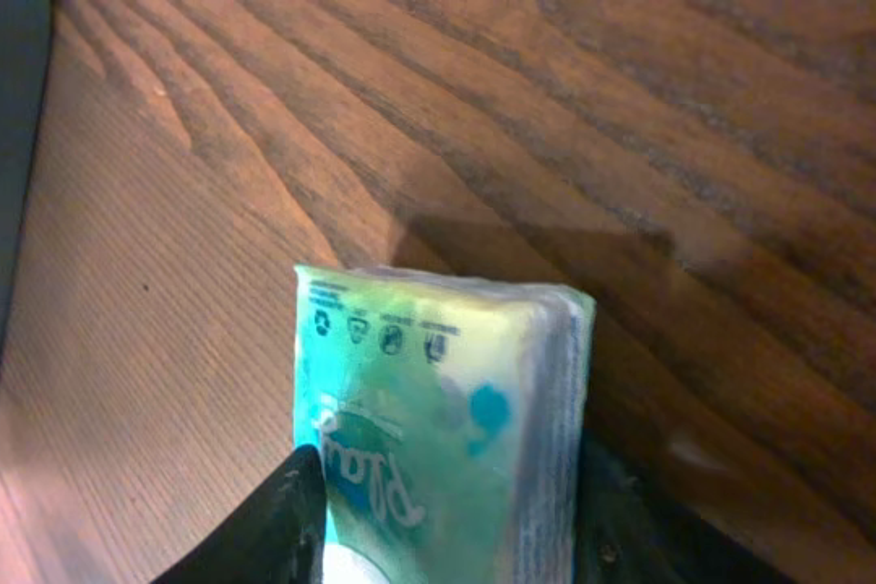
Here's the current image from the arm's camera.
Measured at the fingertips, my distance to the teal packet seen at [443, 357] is 32 millimetres.
